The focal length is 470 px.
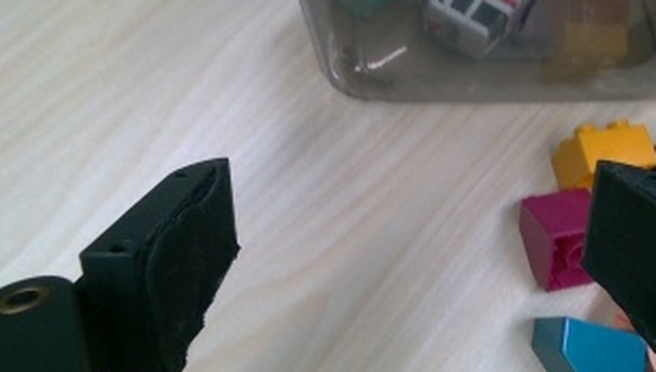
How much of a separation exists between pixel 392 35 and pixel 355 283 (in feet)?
0.361

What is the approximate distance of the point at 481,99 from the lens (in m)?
0.223

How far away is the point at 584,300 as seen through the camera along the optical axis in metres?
0.203

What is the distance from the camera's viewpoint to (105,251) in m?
0.067

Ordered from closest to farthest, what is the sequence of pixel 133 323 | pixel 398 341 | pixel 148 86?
pixel 133 323
pixel 398 341
pixel 148 86

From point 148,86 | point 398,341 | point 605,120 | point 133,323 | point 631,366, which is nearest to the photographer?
point 133,323

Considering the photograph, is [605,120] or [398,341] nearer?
[398,341]

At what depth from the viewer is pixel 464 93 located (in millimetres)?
216

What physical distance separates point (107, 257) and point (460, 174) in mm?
185

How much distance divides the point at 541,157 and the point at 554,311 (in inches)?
2.92

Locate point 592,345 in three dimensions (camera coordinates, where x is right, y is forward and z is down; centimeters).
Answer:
(10.0, 16.8, 6.0)

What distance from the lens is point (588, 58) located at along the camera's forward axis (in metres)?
0.178

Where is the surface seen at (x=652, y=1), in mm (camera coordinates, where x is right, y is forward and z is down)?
(105, 137, -60)

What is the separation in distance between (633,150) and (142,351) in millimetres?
203

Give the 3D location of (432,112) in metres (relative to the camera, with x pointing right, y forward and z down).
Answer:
(0.055, 0.235, -0.038)

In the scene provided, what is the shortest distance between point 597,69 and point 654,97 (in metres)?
0.060

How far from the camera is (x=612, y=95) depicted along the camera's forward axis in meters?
0.217

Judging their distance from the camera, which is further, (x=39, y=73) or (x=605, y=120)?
(x=39, y=73)

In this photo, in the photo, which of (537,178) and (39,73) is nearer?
(537,178)

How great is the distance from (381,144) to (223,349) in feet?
0.389

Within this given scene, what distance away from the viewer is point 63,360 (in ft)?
0.182

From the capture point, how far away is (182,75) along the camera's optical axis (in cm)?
24.9

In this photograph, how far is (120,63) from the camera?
254 millimetres
